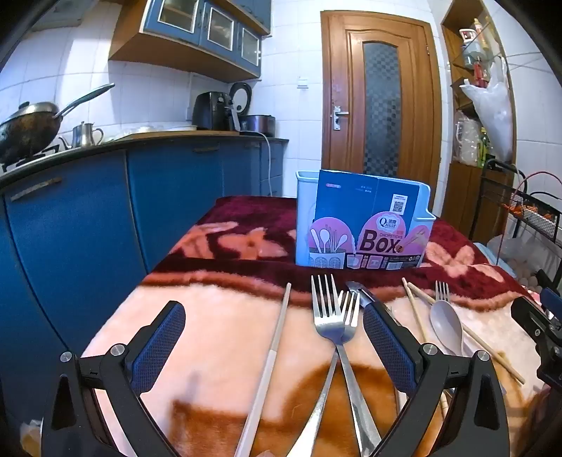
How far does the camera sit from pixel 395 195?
0.21m

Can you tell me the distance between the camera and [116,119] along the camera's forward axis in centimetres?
73.5

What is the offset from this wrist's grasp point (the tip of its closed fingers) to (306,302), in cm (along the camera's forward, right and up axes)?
(7.1, 2.9, -2.4)

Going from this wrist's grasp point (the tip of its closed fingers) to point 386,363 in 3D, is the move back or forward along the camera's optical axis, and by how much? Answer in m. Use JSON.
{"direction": "back", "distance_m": 0.059}

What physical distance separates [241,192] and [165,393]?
1.05 meters

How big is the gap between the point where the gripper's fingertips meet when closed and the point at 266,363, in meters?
0.05

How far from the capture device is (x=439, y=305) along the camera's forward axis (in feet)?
0.53

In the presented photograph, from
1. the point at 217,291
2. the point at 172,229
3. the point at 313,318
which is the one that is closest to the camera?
the point at 313,318

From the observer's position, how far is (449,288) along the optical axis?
204mm

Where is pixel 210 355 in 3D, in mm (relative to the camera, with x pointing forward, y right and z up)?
(143, -50, -87)

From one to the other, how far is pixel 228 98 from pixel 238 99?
33.2 centimetres

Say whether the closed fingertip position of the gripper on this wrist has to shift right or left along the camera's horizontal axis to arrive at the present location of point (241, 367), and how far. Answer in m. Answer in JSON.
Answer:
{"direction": "left", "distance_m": 0.025}

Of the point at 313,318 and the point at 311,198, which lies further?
the point at 311,198

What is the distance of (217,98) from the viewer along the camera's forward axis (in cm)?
99.3

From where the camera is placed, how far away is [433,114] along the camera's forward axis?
99.8 cm

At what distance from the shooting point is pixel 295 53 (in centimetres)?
117.6

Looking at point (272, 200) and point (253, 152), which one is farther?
point (253, 152)

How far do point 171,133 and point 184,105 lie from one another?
2.630ft

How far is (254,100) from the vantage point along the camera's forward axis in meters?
1.44

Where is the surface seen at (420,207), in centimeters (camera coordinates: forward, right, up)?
(25.7, 20.4, 4.7)

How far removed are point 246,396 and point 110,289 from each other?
1.968 feet

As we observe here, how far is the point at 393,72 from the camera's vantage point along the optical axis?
0.99 metres

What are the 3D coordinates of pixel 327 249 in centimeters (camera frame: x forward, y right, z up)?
(24.8, 6.0, -1.0)

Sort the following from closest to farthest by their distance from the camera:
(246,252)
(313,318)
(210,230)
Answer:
(313,318) → (246,252) → (210,230)

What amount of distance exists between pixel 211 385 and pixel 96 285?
561mm

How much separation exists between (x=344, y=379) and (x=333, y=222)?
0.517ft
